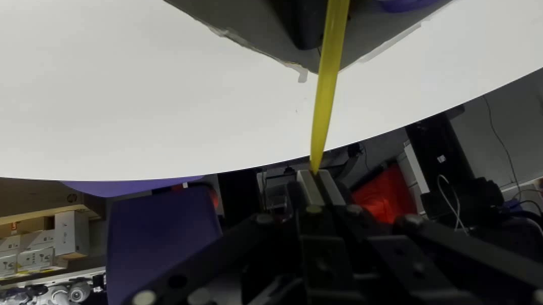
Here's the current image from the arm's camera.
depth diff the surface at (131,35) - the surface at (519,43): -208 mm
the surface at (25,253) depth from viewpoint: 1666 mm
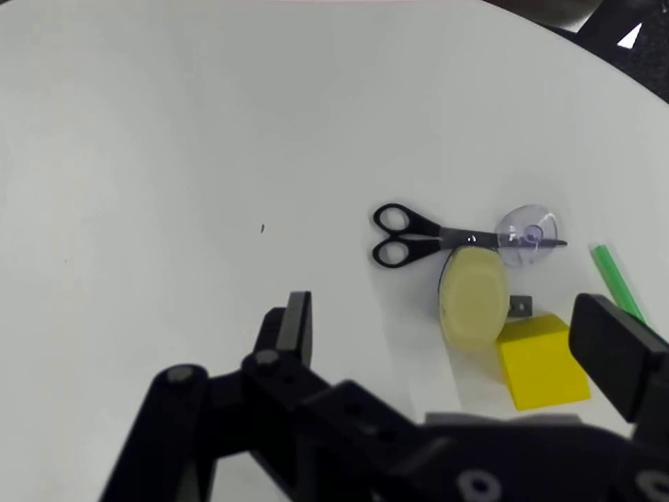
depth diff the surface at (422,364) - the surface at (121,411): -60 mm
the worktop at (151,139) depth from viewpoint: 418 mm
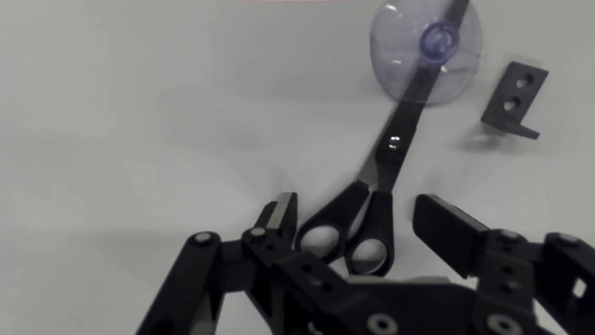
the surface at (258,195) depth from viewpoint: 157 mm
